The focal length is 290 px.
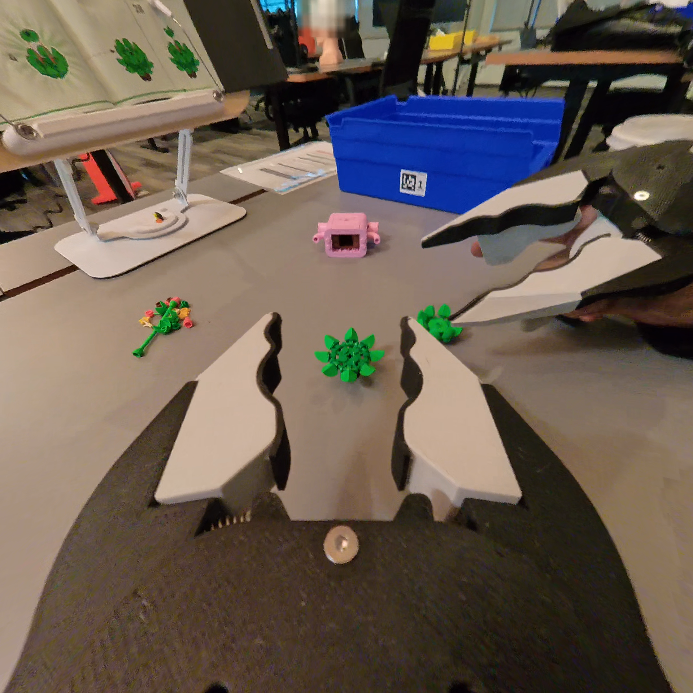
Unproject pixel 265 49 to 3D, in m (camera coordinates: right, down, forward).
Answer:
(-0.108, -0.395, 0.387)

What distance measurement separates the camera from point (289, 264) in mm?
343

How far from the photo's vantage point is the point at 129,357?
0.824ft

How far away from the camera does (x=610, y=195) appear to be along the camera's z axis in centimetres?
16.9

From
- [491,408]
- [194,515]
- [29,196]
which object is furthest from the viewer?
[29,196]

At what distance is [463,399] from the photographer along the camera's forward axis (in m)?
0.086

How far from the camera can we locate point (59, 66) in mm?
250

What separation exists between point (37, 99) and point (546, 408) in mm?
468

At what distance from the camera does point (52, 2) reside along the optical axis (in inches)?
9.72

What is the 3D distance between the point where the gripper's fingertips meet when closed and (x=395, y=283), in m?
0.172

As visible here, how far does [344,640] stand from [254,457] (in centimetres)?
3.8

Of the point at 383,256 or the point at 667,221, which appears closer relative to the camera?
the point at 667,221

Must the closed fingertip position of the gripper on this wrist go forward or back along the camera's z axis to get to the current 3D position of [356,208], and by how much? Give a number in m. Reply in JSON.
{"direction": "forward", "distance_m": 0.292}

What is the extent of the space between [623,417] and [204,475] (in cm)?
24.9

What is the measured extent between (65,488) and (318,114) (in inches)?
115.75

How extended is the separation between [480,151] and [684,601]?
15.98 inches

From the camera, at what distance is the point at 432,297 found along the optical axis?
0.943ft

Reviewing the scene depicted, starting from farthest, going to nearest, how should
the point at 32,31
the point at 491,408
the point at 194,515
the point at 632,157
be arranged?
the point at 32,31, the point at 632,157, the point at 491,408, the point at 194,515

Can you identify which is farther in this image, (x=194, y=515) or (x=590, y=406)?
(x=590, y=406)

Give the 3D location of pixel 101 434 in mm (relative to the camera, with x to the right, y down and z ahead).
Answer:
(-170, 61, 202)

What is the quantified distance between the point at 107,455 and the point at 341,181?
1.559 ft

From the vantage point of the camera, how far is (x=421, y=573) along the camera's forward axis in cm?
4.7

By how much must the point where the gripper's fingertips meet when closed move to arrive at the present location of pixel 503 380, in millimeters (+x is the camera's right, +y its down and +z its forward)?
(117, 40, 63)

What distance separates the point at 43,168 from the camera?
283.1 cm

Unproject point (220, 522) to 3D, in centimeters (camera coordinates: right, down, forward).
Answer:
(-2.6, 3.7, 6.1)

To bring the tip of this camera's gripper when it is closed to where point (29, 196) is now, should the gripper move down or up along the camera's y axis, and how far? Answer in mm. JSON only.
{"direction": "up", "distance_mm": 1332}
